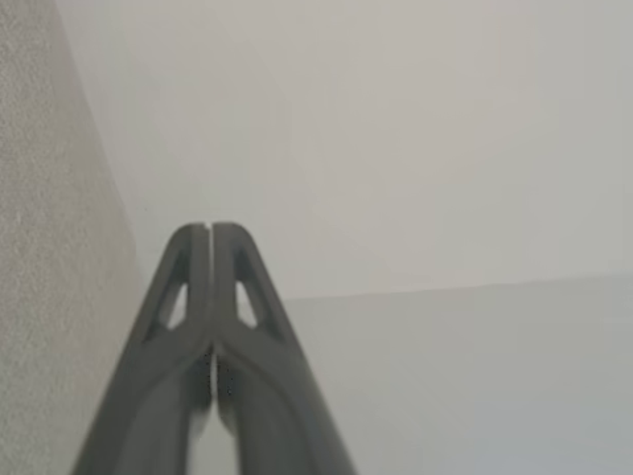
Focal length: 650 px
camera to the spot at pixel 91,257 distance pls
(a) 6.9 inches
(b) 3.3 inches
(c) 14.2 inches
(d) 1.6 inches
(c) 14.2 inches
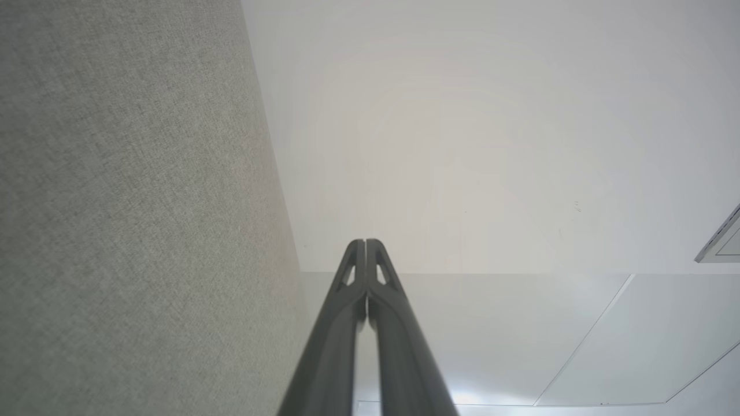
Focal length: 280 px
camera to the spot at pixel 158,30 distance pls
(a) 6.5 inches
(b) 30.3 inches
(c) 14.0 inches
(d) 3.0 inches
(a) 6.5 inches
